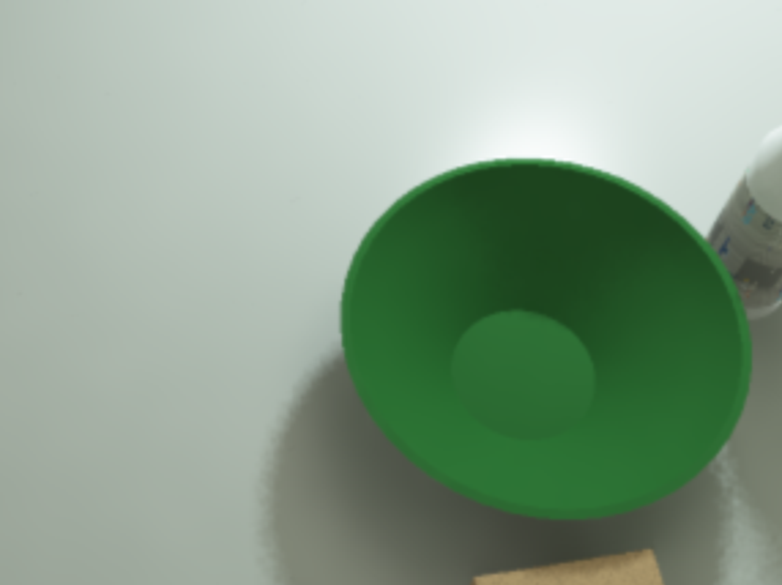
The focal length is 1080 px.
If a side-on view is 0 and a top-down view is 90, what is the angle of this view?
around 60 degrees
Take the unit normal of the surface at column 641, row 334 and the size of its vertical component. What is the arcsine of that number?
around 46 degrees
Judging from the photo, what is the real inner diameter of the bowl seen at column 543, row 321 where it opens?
around 7.9 in
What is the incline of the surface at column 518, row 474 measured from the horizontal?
around 45 degrees
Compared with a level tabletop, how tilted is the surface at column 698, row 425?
around 51 degrees
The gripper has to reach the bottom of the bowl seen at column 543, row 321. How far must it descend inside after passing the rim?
around 2.5 in
